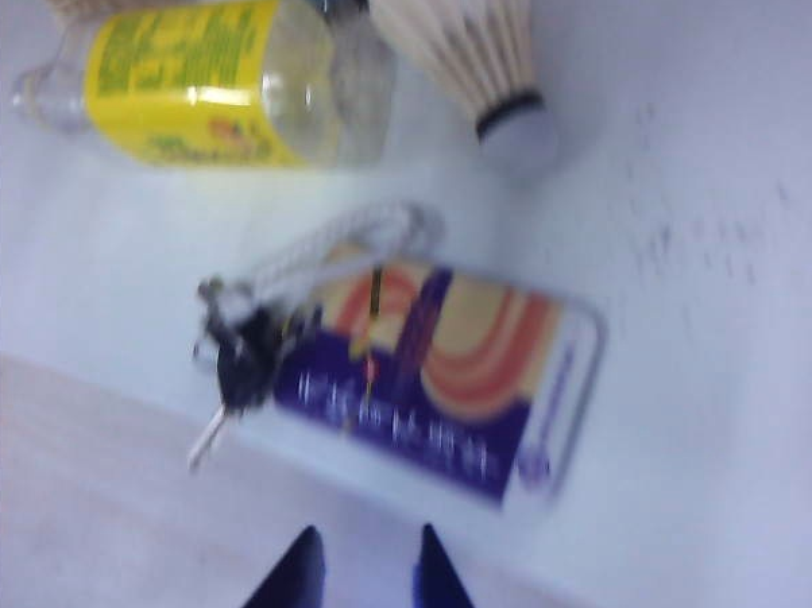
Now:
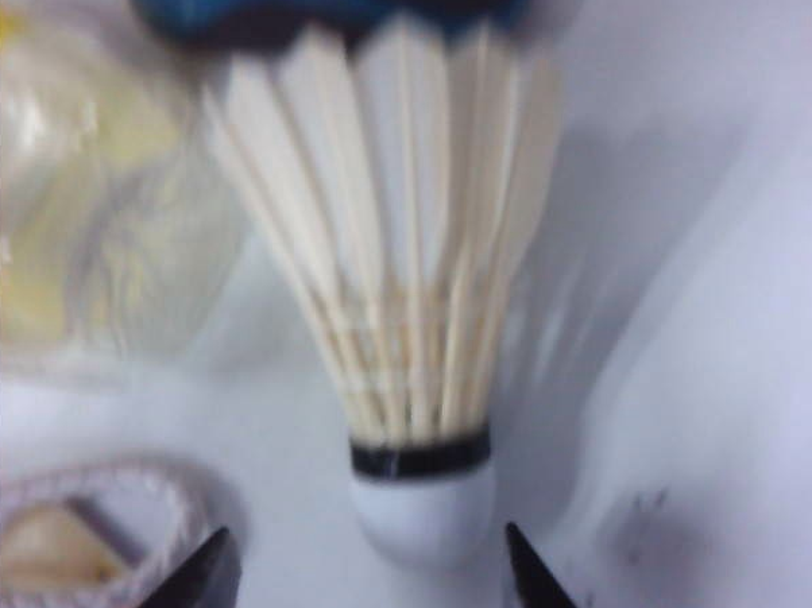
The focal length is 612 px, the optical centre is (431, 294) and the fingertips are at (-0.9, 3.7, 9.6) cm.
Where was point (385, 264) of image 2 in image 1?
[463, 14]
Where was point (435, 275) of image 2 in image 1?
[488, 10]
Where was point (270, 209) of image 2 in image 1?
[409, 17]
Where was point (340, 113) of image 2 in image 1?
out of view
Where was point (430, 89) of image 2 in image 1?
out of view
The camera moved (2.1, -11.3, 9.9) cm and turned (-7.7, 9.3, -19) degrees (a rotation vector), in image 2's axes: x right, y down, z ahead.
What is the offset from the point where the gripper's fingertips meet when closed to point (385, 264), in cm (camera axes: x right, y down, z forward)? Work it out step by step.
In image 1: (463, 14)
Lens distortion: small
With the camera's turn undone = (463, 14) rotated by (7.7, -9.3, 19) degrees = (474, -77)
Shift in y = -77 - 264 = -341 px
Pixels from centre = -77 - 294 = -371 px
Depth = (focal length * move down - pixels from centre * move ahead) / shift = (612 * (-11.3) - (-371) * 9.9) / (-341) = (-6915.6 - (-3672.9)) / (-341) = -3242.7 / (-341) = 9.5 cm
Right of the camera = (x - centre x) * depth / focal length = (385 - 431) * 9.5 / 612 = -0.7 cm
Down from the camera = (y - centre y) * depth / focal length = (264 - 294) * 9.5 / 612 = -0.5 cm
Offset = (right, down, depth) - fingertips = (-0.7, -0.5, 9.5) - (-0.9, 3.7, 9.6) = (0.2, -4.2, -0.1) cm
Is that point where the fingertips would close? no
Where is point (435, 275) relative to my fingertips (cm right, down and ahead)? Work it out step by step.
In image 1: (488, 10)
Lens distortion: small
With the camera's turn undone = (488, 10) rotated by (7.7, -9.3, 19) degrees = (499, -70)
Shift in y = -70 - 275 = -345 px
Pixels from centre = -70 - 294 = -364 px
Depth = (focal length * move down - pixels from centre * move ahead) / shift = (612 * (-11.3) - (-364) * 9.9) / (-345) = (-6915.6 - (-3603.6)) / (-345) = -3312 / (-345) = 9.6 cm
Right of the camera = (x - centre x) * depth / focal length = (435 - 431) * 9.6 / 612 = 0.1 cm
Down from the camera = (y - centre y) * depth / focal length = (275 - 294) * 9.6 / 612 = -0.3 cm
Offset = (right, down, depth) - fingertips = (0.1, -0.3, 9.6) - (-0.9, 3.7, 9.6) = (1.0, -4.0, 0.0) cm
Is that point where the fingertips would close? no
